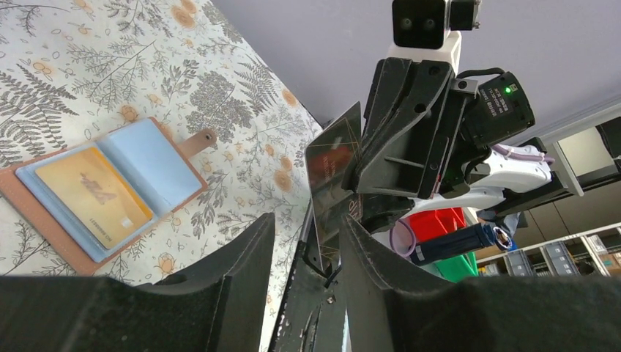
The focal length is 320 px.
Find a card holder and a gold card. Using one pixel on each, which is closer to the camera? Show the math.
Card holder: pixel (135, 161), depth: about 31.6 cm
Gold card: pixel (83, 179), depth: about 27.4 cm
Depths: 27.4 < 31.6
Closer to the camera: gold card
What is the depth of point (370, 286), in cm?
7.5
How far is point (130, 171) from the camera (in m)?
0.310
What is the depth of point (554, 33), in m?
0.576
